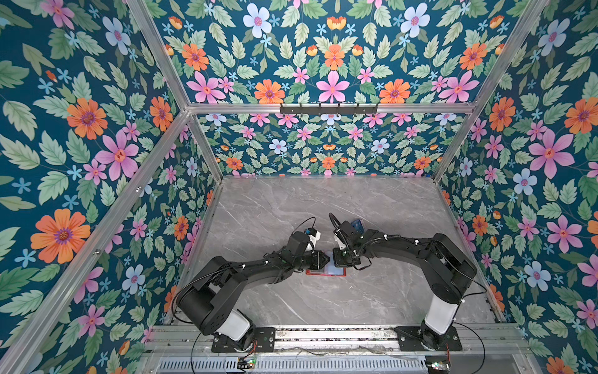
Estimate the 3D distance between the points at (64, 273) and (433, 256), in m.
0.813
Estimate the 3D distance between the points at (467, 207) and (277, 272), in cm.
90.3
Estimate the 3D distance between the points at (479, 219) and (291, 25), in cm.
103.0
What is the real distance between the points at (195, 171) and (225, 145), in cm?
18.6
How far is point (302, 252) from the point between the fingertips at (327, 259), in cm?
18.7
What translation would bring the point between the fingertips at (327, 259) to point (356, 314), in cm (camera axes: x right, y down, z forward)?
10.1, 17.8, -7.3
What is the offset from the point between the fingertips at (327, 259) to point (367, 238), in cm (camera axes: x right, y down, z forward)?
11.1, -11.7, -20.6
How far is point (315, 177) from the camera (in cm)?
125.4
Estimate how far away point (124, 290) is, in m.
0.684
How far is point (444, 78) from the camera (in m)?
0.870
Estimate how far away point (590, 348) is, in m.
0.577
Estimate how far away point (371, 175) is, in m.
1.255
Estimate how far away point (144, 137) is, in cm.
75.2
